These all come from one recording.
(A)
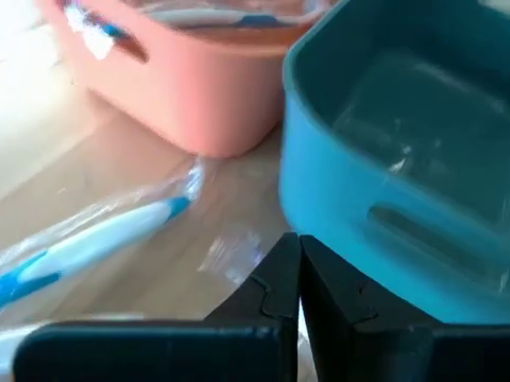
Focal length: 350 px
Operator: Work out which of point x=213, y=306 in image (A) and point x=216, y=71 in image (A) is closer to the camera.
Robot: Point x=216, y=71 in image (A), I think.
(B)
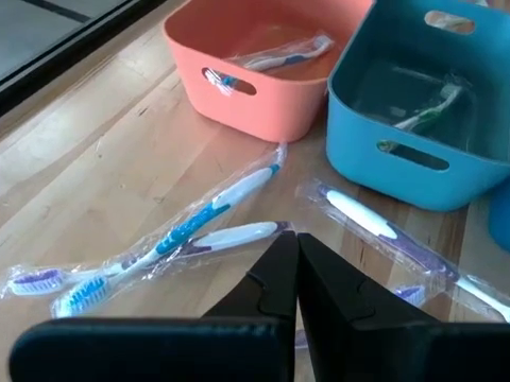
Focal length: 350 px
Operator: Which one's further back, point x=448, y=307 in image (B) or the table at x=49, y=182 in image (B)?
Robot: The table at x=49, y=182 in image (B) lies farther out.
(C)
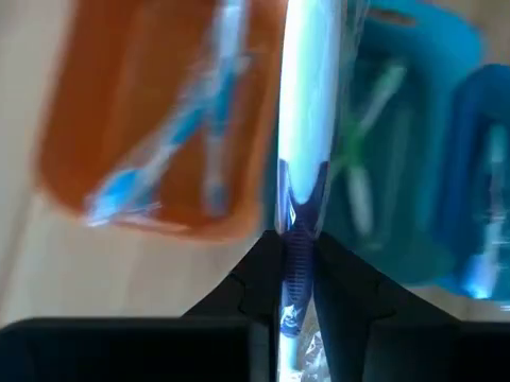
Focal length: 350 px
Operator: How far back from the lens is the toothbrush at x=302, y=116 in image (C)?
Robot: I'd say 84 millimeters.
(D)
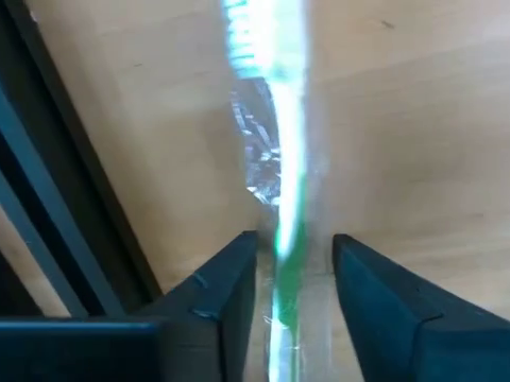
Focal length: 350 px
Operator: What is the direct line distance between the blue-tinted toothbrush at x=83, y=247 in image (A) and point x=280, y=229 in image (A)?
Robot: Just about 88 millimeters.
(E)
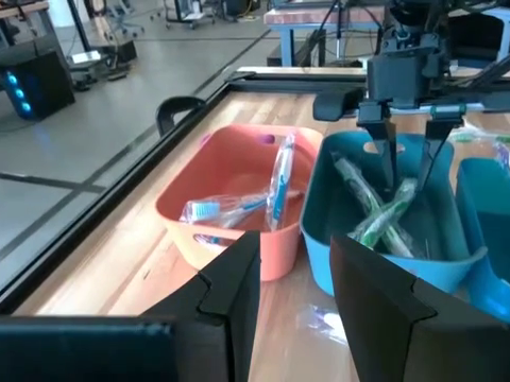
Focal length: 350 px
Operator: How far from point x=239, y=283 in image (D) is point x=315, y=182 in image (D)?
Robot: They're about 33 millimeters apart.
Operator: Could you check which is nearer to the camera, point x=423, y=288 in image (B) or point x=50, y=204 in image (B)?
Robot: point x=423, y=288 in image (B)
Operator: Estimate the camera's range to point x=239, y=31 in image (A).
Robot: Close to 215 millimeters.
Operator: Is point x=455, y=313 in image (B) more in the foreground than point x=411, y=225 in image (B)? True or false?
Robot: True
